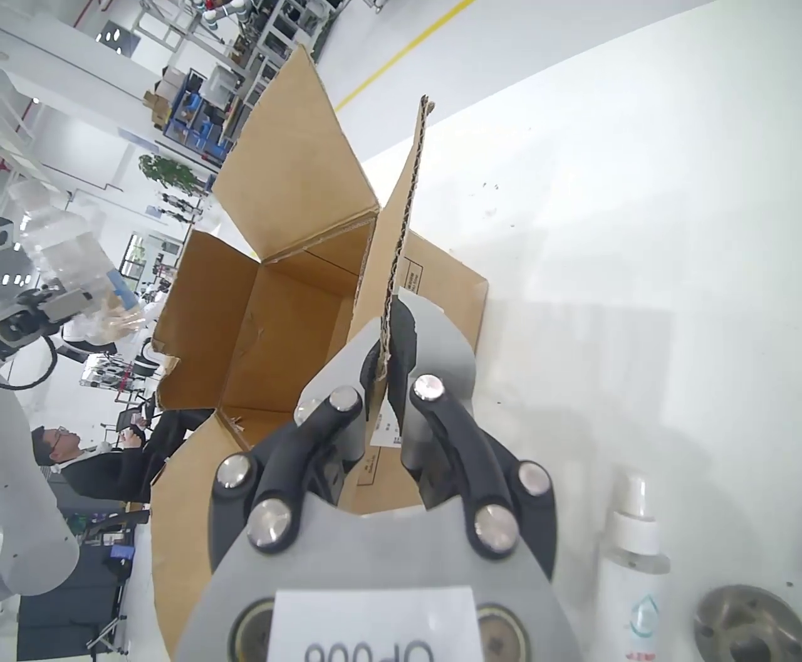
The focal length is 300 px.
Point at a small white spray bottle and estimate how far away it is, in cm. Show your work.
Location: (633, 568)
Edges: (599, 566), (668, 573)
Apparent size = √((668 - 599)² + (573 - 566)²) = 69 px
Actual size ≈ 4.0 cm
Depth = focal length · actual size / apparent size = 300 · 4.0 / 69 = 17.4 cm
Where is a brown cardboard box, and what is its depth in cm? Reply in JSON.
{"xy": [246, 330], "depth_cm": 39.6}
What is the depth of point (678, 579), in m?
0.160
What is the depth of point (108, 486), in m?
1.418
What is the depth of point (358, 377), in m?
0.096
